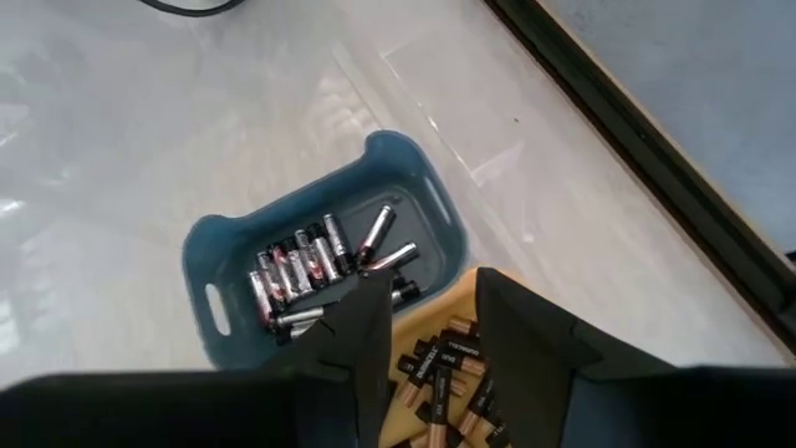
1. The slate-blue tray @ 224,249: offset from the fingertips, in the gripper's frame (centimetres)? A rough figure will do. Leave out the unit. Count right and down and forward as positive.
-13, 5, 15
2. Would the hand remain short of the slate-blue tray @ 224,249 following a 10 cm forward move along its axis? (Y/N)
Y
